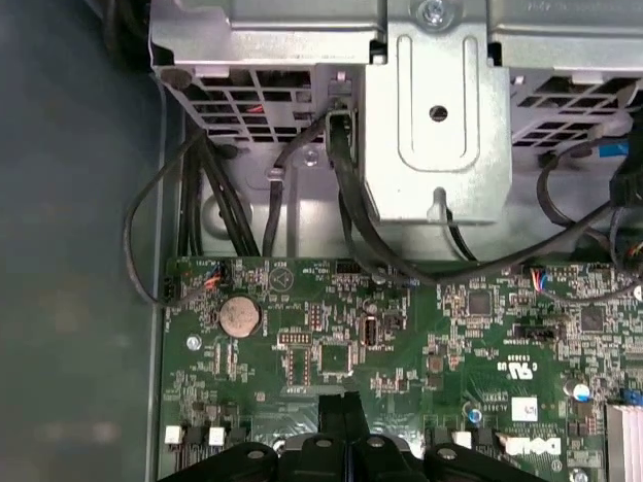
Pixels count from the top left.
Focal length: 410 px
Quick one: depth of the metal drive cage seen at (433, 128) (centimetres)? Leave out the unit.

13.4

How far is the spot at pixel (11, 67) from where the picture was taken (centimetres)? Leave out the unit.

11.2

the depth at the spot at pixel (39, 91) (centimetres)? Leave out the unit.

12.2

